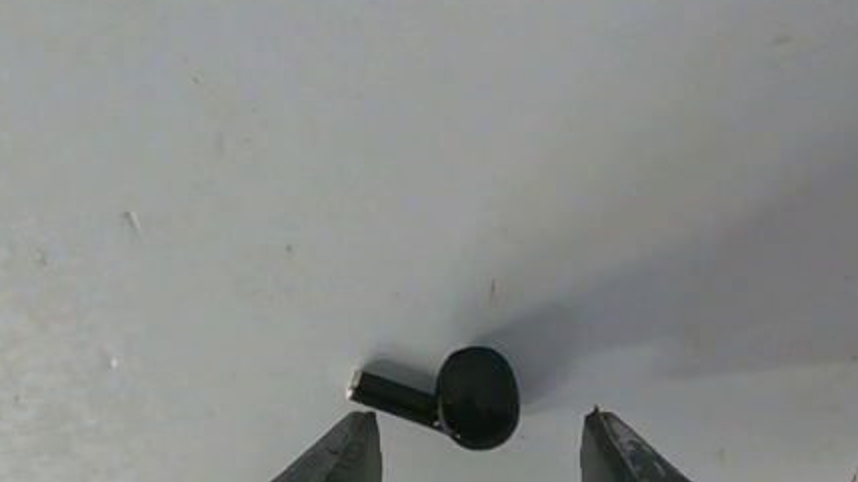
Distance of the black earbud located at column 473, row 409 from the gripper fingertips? about 0.005 meters
